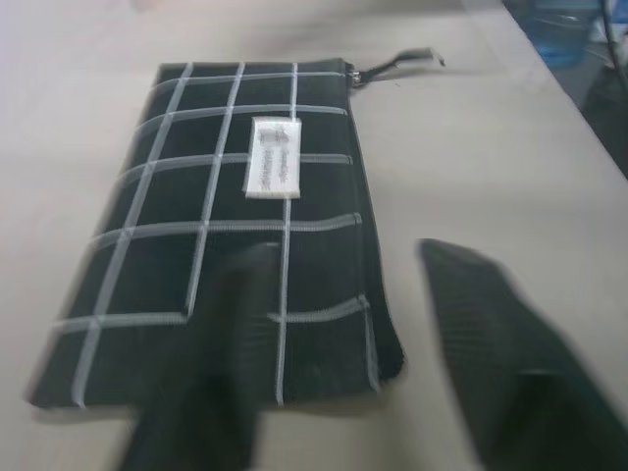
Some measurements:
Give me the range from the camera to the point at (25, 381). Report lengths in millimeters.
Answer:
133 millimeters
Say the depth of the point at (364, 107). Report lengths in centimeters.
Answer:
23.9 centimeters
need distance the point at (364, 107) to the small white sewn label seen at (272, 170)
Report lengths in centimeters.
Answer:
9.7 centimeters
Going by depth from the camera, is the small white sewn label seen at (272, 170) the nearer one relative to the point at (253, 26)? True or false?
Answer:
true
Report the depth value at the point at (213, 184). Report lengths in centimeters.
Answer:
16.6 centimeters
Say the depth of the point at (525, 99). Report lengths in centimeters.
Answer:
24.1 centimeters
